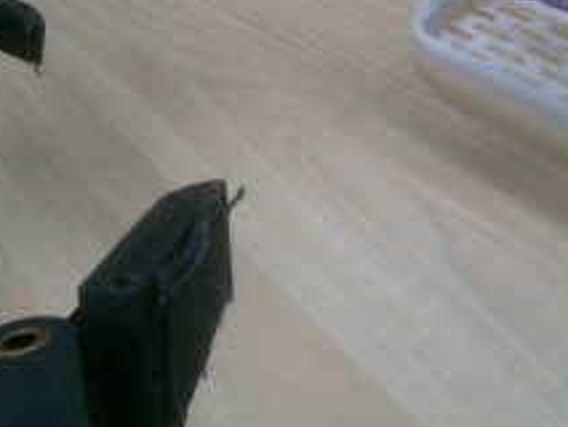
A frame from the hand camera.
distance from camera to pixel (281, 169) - 284 mm
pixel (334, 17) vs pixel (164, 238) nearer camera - Pixel (164, 238)
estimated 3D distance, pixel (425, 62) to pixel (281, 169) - 88 mm
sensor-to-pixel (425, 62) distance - 277 mm
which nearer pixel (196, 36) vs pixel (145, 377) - Pixel (145, 377)
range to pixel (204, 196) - 93 mm
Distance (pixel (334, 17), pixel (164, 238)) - 290 mm
